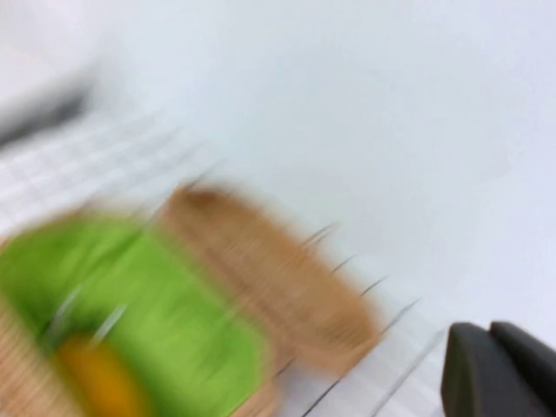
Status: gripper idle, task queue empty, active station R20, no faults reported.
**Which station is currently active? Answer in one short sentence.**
The active station is R20.

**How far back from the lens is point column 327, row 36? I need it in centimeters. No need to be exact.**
58

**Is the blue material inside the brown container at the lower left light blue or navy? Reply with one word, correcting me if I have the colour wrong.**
Green

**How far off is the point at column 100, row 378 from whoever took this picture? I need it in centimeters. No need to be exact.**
46

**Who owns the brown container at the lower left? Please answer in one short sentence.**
I can't tell from the photo who owns it.

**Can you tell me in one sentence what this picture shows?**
It is a blurry view of brown containers near thin wire bars, one with a bright green interior and an orange item in it, against a pale background, with dark gripper tips at the lower right.

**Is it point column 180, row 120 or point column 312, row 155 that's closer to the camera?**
point column 312, row 155

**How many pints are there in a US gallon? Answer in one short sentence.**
There are 8 pints in a US gallon.

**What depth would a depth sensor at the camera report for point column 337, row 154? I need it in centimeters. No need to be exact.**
63

